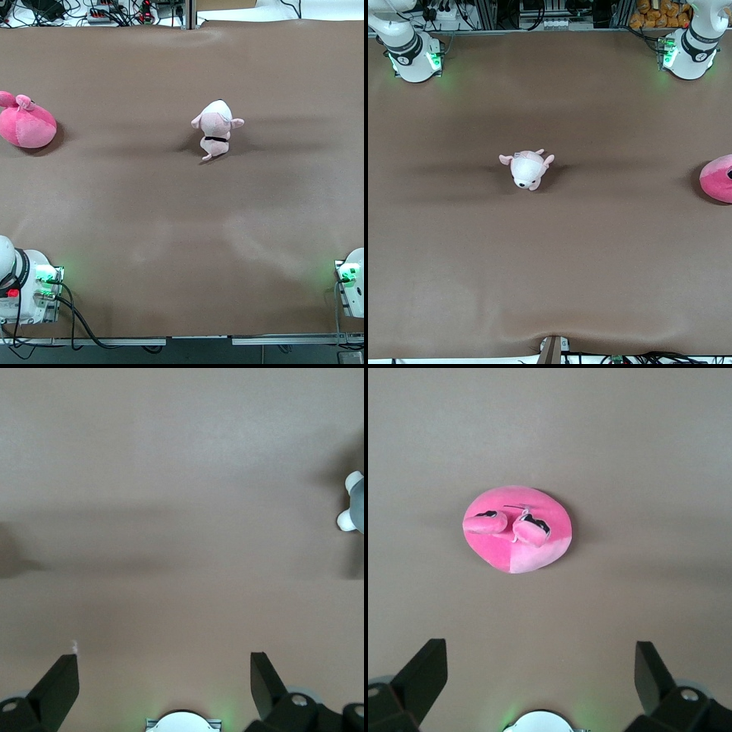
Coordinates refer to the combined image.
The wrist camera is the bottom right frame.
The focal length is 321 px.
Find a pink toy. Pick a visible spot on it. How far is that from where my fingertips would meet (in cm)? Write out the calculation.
Where the fingertips would meet: at (540, 661), depth ≈ 16.4 cm
Pink toy: at (515, 528), depth ≈ 44.2 cm
Forward = object depth - fingertip depth = 44.2 - 16.4 = 27.8 cm
Right of the fingertips ≈ -5.1 cm
Down from the fingertips ≈ -7.9 cm
Total distance = √(forward² + right² + down²) = √(27.8² + (-5.1)² + (-7.9)²) = 29.3 cm
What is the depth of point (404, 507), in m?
0.630
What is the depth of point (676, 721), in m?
0.092
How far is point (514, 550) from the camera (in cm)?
48.7
